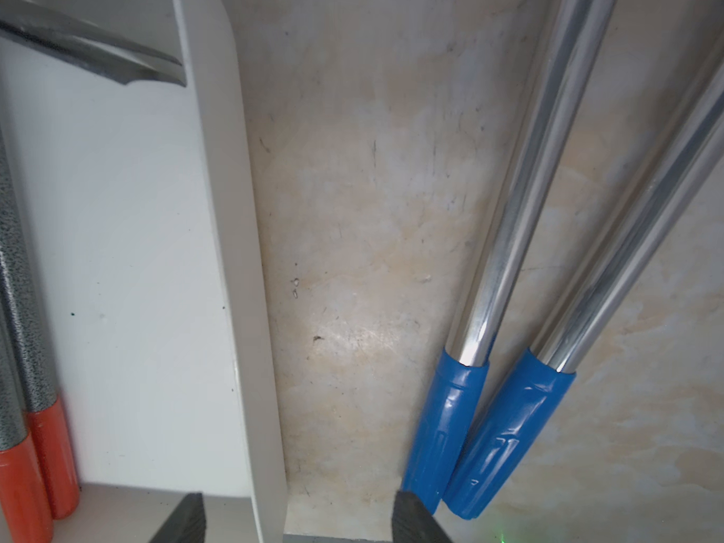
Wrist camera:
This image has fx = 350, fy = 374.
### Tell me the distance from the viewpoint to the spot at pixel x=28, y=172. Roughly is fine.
18 centimetres

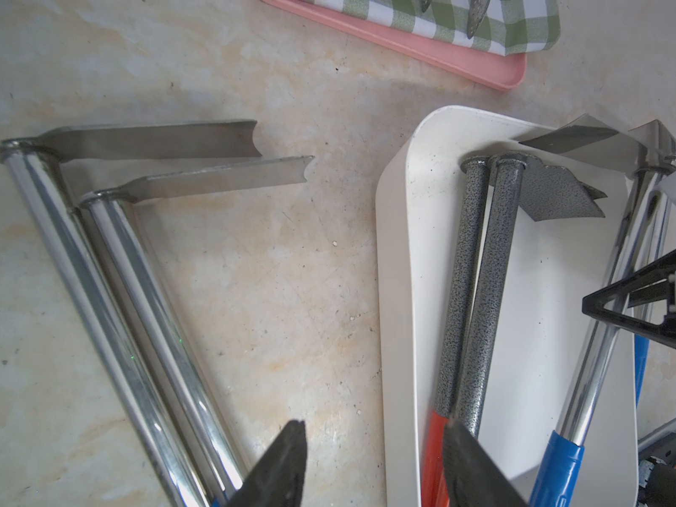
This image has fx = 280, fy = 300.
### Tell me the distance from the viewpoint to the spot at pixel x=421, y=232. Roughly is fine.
27 centimetres

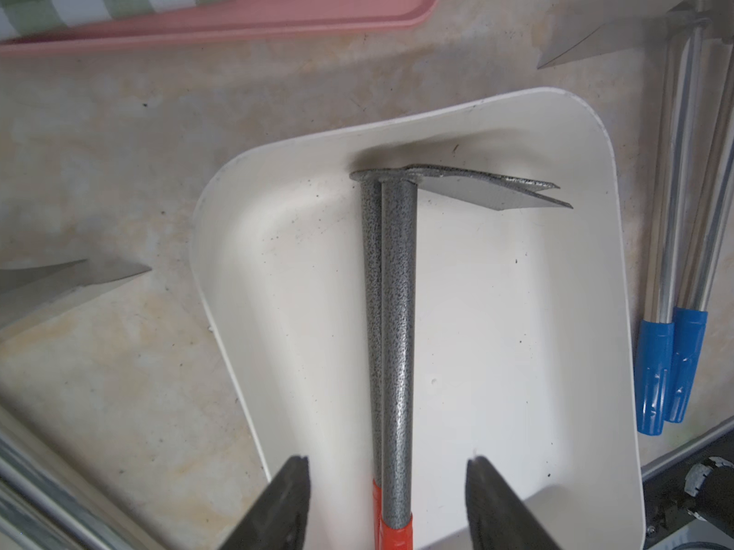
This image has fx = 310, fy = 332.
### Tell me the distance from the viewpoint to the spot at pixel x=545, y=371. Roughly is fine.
28 centimetres

